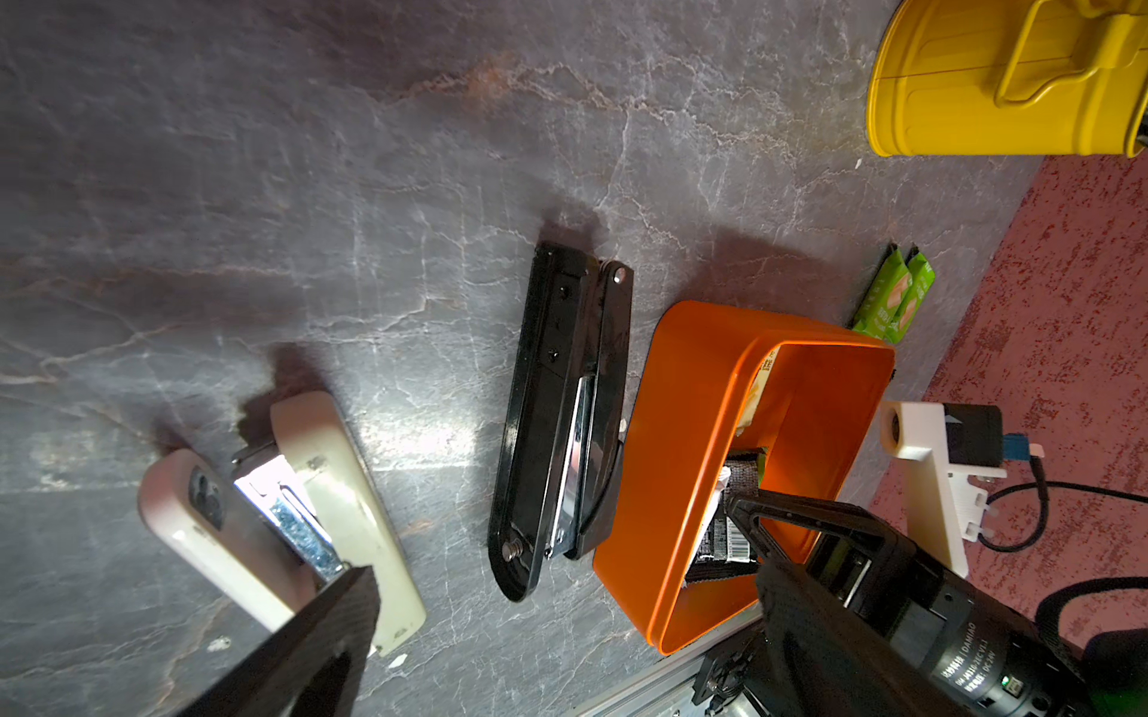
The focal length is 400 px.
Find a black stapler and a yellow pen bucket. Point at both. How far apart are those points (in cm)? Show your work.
Black stapler: at (565, 422), depth ≈ 17.0 cm
Yellow pen bucket: at (994, 80), depth ≈ 20.9 cm
Offset in the image plane ≈ 27.4 cm
Depth offset = 20.9 - 17.0 = 3.9 cm
Total distance = √(offset in the image plane² + depth offset²) = √(27.4² + 3.9²) = 27.7 cm
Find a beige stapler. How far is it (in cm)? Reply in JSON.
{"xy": [311, 496], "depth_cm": 12.0}
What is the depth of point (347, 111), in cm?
11.8
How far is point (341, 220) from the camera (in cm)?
12.5
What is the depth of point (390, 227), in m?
0.134
